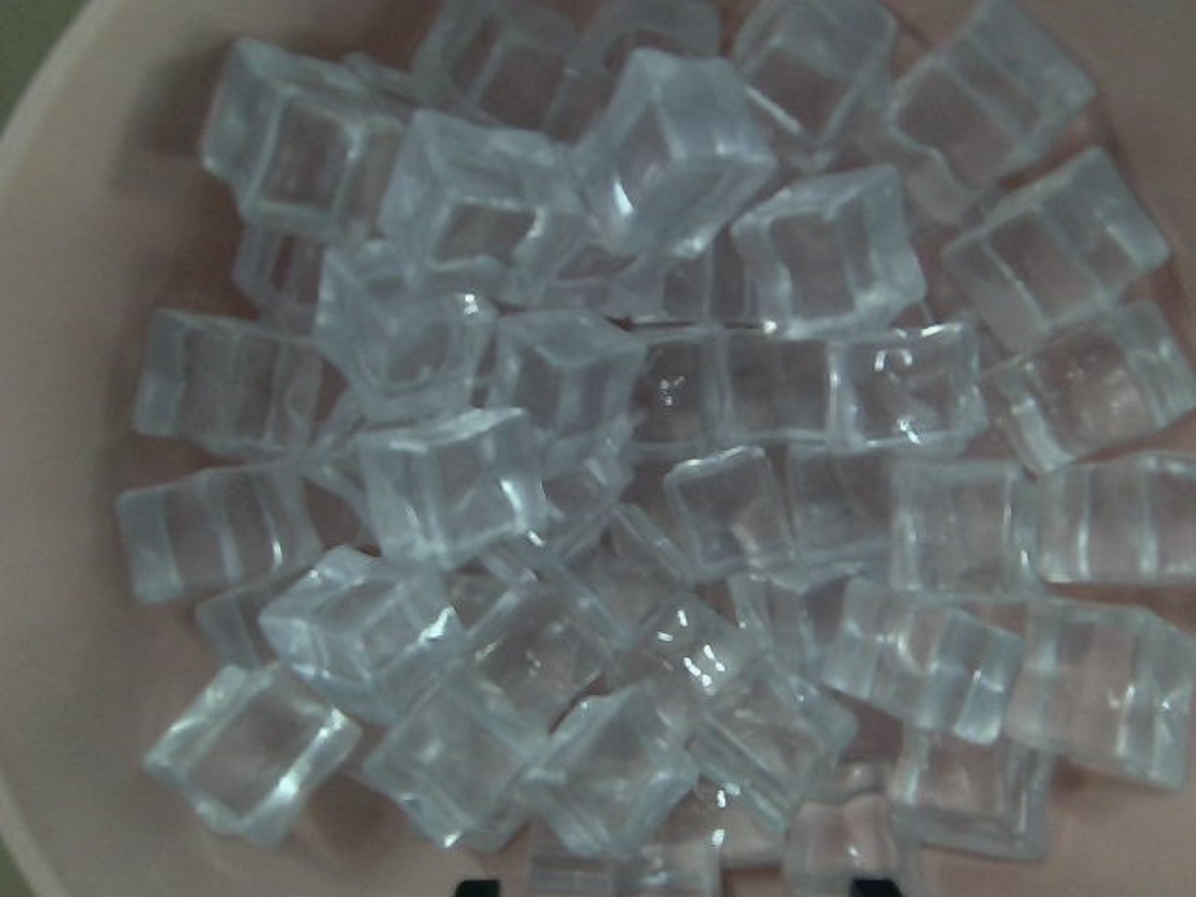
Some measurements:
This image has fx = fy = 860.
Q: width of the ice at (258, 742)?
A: approx. 2.4 cm
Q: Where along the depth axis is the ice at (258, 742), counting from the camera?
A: approx. 13.9 cm
